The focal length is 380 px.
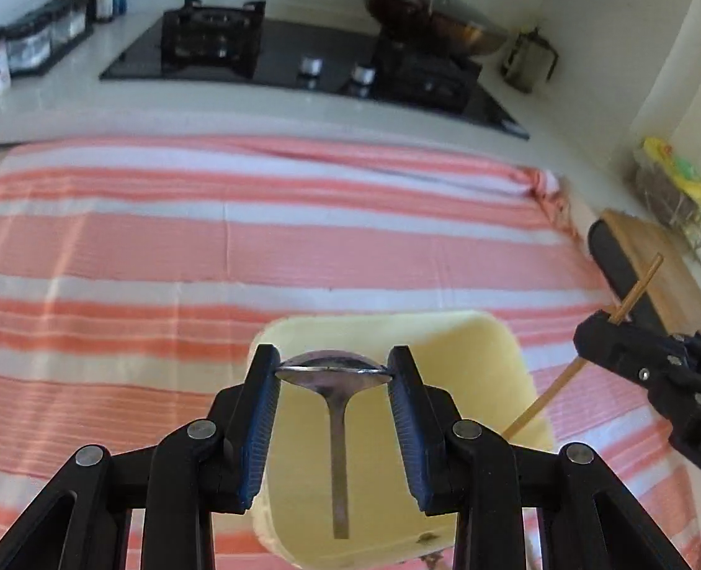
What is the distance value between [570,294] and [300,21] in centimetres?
84.6

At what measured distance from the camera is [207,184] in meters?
0.407

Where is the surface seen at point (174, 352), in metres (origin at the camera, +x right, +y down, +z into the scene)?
(-0.141, 0.056, 0.283)

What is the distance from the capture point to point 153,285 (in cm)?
31.3

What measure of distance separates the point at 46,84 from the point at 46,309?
40.0 cm

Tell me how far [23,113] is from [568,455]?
618 mm

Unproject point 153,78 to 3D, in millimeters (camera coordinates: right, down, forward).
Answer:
(-284, -296, 443)

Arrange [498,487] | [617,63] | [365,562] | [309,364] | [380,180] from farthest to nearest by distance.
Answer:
[617,63] > [380,180] > [365,562] > [309,364] > [498,487]

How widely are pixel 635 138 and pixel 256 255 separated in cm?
84.7

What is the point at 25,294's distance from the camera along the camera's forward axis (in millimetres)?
263

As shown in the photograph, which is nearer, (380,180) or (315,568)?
(315,568)

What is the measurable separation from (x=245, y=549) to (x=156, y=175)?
0.394m

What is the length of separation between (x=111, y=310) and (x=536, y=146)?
0.722m

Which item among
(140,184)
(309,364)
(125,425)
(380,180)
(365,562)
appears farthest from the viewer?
(380,180)

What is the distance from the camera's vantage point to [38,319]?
0.255 metres

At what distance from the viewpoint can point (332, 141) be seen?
1.544 ft

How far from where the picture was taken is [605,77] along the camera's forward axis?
660 millimetres

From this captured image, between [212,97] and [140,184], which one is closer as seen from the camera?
[140,184]

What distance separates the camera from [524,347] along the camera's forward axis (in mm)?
386

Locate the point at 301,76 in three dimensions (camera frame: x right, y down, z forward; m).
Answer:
(-0.075, -0.331, 0.541)

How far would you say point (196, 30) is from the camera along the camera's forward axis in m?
0.515

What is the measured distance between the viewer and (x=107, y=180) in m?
0.369

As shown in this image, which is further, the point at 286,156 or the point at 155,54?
the point at 155,54
